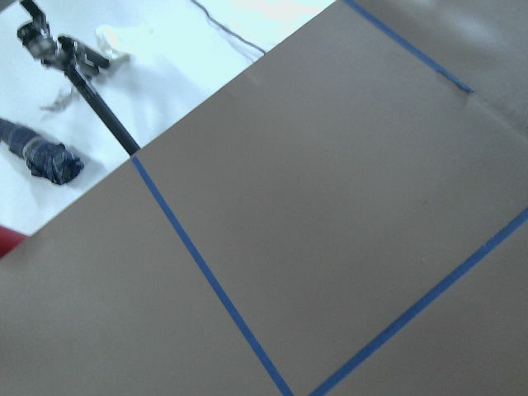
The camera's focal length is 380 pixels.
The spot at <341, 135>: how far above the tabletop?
Its height is 0.0 cm.

